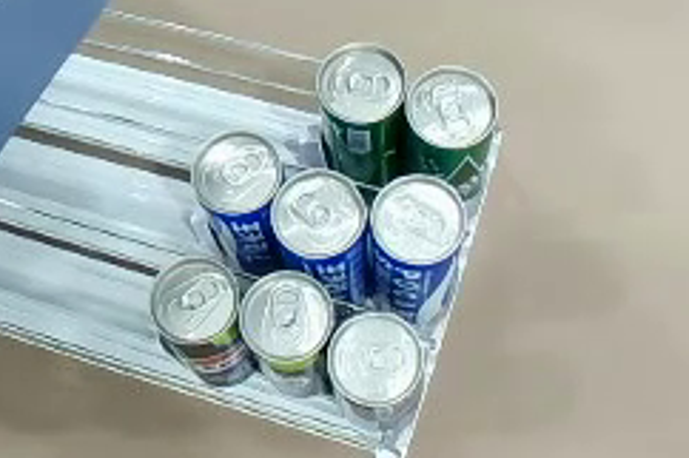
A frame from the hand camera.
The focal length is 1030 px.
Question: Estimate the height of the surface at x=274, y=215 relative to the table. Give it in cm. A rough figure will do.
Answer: 14 centimeters

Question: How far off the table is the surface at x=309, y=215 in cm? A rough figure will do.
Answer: 14 centimeters

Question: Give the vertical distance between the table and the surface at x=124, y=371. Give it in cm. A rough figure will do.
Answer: 0 centimeters

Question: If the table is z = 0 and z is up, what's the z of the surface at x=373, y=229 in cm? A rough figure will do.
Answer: 14 centimeters

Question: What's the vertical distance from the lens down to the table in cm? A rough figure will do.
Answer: 66 centimeters

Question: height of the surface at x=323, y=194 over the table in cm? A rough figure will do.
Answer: 14 centimeters

